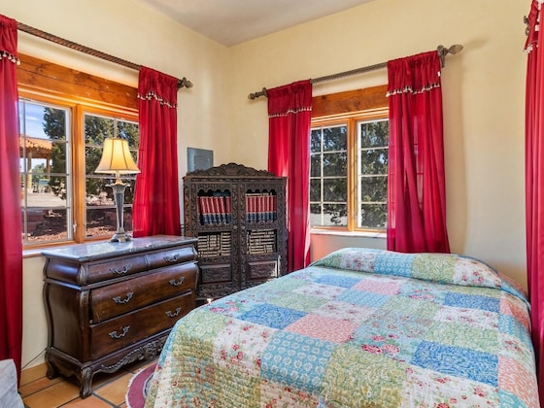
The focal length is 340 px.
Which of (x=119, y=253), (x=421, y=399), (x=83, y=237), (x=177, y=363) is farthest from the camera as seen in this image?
(x=83, y=237)

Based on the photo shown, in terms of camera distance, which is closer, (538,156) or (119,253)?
(538,156)

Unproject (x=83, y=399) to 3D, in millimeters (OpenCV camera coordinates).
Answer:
(-1153, 1192, 2056)

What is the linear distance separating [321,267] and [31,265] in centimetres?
206

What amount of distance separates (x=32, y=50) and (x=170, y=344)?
2.18 meters

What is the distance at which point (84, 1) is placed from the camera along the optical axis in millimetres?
2550

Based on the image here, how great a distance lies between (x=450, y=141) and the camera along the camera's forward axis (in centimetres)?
274

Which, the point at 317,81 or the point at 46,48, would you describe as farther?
the point at 317,81

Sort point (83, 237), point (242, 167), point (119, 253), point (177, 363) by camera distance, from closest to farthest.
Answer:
point (177, 363), point (119, 253), point (83, 237), point (242, 167)

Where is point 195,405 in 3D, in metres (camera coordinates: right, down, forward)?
(-0.34, 0.90, 1.52)

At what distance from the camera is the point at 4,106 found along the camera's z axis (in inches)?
80.0

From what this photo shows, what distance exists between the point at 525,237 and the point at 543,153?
1.21m

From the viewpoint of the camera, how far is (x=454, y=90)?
2.72 metres

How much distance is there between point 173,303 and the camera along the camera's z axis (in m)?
2.60

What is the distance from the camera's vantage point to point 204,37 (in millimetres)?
3618

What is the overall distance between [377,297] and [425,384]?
864mm

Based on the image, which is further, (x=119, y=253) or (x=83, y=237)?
(x=83, y=237)

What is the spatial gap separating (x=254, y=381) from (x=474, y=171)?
2297mm

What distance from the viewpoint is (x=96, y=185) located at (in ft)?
9.10

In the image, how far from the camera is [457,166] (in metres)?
2.73

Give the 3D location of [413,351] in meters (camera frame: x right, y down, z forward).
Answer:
(0.53, 0.55, 1.30)

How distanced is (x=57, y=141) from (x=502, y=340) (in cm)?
298

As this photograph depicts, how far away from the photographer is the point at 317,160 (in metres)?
3.47
